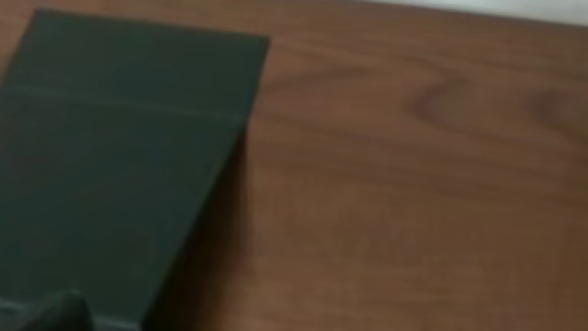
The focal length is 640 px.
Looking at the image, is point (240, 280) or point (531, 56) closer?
point (240, 280)

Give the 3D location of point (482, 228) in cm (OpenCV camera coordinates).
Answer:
(13.1, 4.4, 43.9)

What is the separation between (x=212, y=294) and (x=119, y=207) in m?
0.08

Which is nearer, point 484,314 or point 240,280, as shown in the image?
point 484,314

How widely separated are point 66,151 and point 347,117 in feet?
0.65

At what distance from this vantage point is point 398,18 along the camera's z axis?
0.52 m

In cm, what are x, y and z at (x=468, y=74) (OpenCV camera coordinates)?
(13.7, -7.1, 48.8)

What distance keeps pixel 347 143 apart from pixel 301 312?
12.4 centimetres

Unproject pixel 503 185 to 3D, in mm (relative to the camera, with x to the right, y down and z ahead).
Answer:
(151, 15, 449)

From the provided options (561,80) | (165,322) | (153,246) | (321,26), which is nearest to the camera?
(153,246)

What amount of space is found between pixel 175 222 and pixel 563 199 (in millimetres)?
263

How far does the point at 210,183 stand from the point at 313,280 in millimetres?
94

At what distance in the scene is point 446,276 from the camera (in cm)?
42.9

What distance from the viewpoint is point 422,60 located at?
49.9 cm

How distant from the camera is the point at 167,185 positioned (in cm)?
44.4

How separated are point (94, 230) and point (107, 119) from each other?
110 mm

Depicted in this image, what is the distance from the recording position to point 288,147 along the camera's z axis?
0.48 meters

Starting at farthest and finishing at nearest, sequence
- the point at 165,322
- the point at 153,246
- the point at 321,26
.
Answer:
the point at 321,26, the point at 165,322, the point at 153,246

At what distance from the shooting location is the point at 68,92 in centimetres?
52.3

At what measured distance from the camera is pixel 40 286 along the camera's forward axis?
0.39 meters

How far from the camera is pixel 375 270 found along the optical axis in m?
0.44

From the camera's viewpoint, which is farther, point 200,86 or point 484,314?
point 200,86

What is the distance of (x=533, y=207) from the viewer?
17.31 inches
